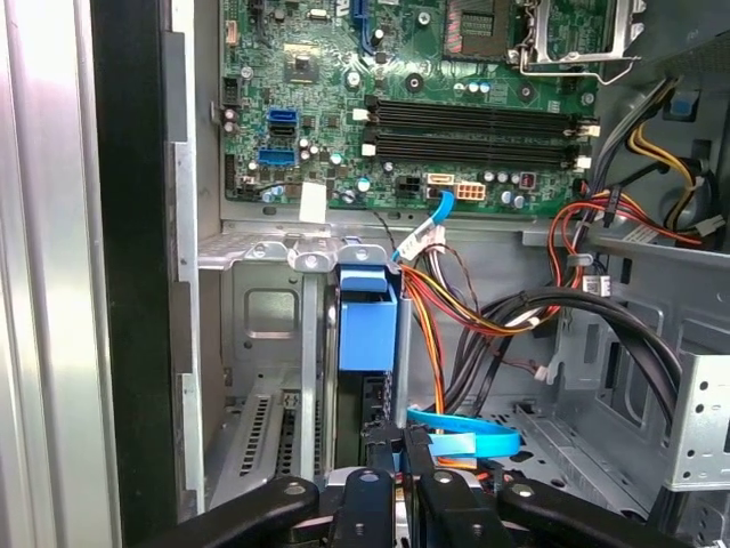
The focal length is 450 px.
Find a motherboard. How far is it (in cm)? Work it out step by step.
Pixel: (394, 103)
Edges: (221, 104), (592, 109)
Apparent span = sqrt((592 - 221)**2 + (109 - 104)**2) = 371 px
Physical span ~ 24.9 cm
Depth = focal length * physical span / apparent span = 450 * 24.9 / 371 = 30.2 cm
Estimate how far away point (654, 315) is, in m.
0.25
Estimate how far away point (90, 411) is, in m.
0.33
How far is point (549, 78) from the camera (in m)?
0.30
